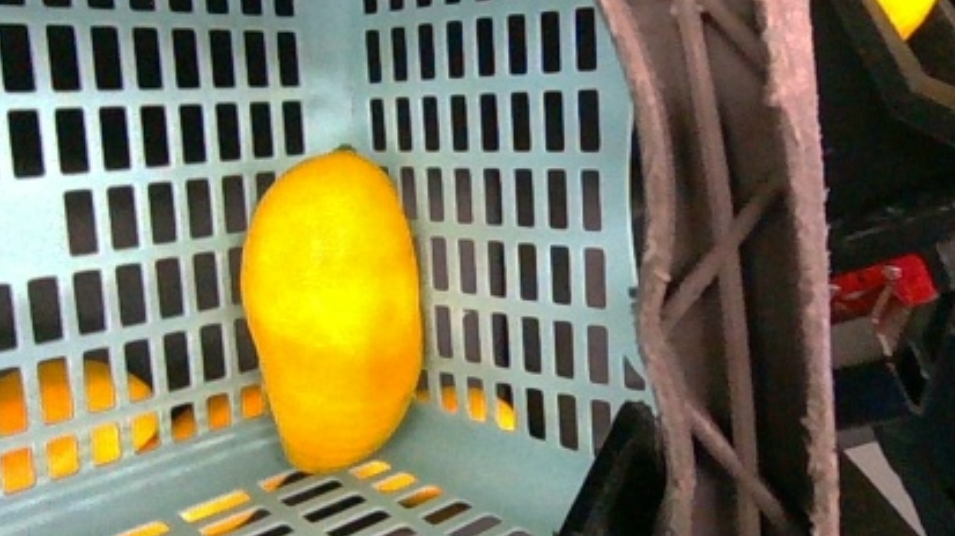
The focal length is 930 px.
The lemon: how long? Give it in inches. Just the number. Answer: 4.3
Check whether the lemon measures more than 4.6 inches from side to side. Answer yes or no. Answer: no
